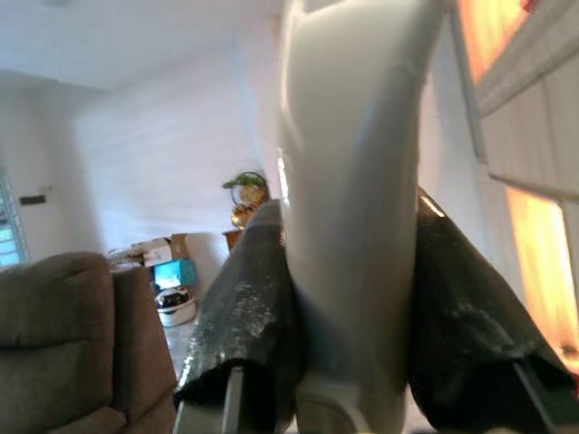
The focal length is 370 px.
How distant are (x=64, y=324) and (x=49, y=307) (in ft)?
0.178

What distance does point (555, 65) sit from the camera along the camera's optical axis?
0.854 metres

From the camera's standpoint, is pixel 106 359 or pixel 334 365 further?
pixel 106 359

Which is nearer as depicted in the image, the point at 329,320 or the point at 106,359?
the point at 329,320

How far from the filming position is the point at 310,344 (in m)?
0.061

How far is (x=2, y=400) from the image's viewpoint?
852mm

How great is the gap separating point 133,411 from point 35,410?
0.205 meters

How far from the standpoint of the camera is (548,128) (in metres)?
0.961

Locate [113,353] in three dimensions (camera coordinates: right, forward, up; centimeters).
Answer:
(-44.1, 90.3, -35.0)

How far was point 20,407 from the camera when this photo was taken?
2.719ft

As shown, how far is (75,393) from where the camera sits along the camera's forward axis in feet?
2.716

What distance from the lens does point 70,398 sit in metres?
0.824

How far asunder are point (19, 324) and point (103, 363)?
0.744ft

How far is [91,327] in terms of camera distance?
2.840 ft

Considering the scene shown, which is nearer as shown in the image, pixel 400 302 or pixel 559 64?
pixel 400 302

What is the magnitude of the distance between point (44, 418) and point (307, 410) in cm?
102.6

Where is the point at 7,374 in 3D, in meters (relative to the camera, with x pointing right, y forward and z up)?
(-0.678, 0.873, -0.386)

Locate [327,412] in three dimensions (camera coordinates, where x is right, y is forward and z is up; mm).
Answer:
(6, 61, -33)

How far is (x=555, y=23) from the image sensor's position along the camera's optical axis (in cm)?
84.1

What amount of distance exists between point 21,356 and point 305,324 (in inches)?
43.14

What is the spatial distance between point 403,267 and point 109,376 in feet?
3.338
